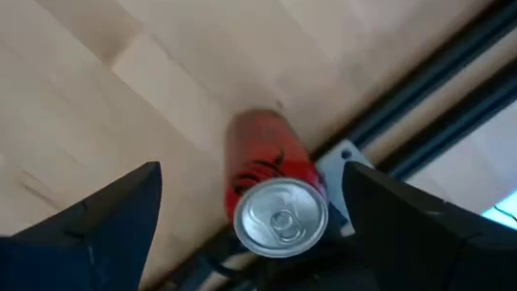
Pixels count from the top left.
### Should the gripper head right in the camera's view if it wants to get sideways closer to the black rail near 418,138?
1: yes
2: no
1

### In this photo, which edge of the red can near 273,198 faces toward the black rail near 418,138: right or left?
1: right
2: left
1

